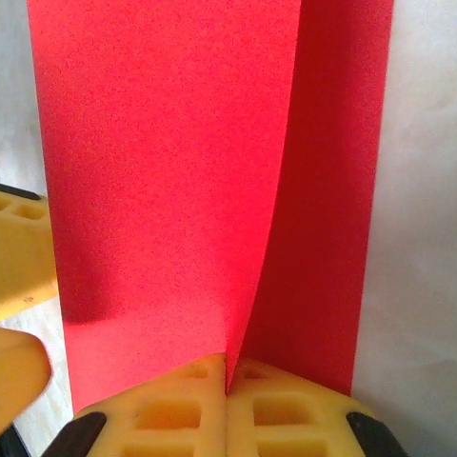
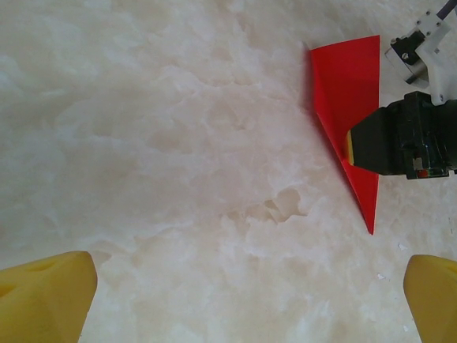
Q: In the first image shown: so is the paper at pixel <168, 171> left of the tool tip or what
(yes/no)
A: Yes
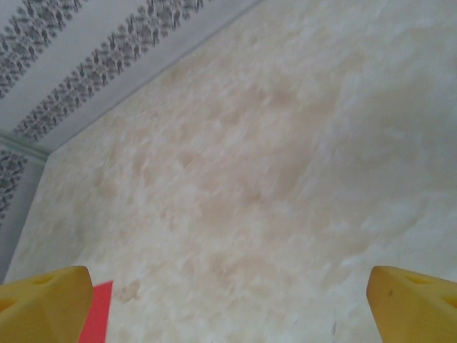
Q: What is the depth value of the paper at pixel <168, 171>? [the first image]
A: Close to 9.4 cm.
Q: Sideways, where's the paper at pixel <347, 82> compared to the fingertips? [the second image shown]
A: 10.4 cm right.
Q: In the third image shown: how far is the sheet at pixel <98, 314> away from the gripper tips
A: roughly 39.7 cm
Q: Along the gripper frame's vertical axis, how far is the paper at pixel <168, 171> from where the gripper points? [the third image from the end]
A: Looks like 4.6 cm up.
